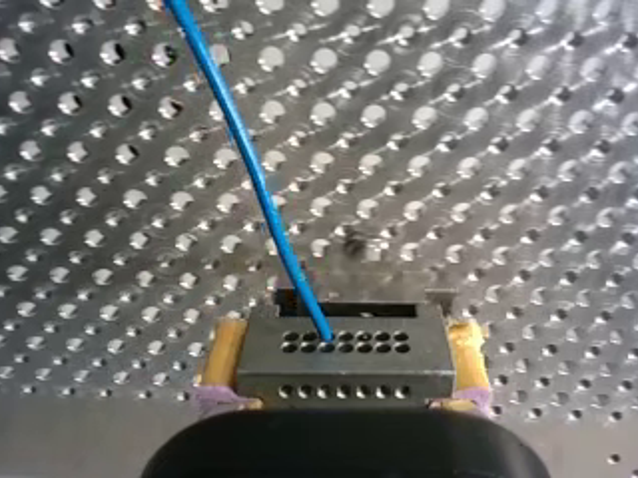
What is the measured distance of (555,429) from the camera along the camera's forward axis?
0.996 ft

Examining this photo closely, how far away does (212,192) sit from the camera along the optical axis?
10.04 inches

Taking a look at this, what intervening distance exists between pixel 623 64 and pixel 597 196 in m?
0.05

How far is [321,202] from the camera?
0.836 ft

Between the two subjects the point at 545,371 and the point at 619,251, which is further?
the point at 545,371

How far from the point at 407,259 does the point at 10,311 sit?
190mm

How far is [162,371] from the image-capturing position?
304 mm

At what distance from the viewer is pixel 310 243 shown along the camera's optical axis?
264 mm

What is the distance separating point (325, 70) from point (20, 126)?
0.13 meters

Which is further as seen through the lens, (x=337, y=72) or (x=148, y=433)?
(x=148, y=433)

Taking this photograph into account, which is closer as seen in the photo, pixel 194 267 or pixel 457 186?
pixel 457 186

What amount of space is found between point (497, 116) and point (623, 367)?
14.3cm

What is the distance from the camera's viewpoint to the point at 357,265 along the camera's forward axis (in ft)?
0.87

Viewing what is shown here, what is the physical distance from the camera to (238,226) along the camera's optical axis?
263 millimetres

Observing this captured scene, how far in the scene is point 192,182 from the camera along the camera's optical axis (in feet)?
0.83

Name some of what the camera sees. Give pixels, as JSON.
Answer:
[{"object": "blue cable", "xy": [244, 150]}, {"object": "dark grey connector block", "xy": [343, 357]}]

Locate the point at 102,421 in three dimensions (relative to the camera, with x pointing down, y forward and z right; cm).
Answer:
(9.7, 32.3, -11.5)

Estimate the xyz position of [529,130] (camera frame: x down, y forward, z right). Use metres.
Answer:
(-0.042, 0.234, 0.082)
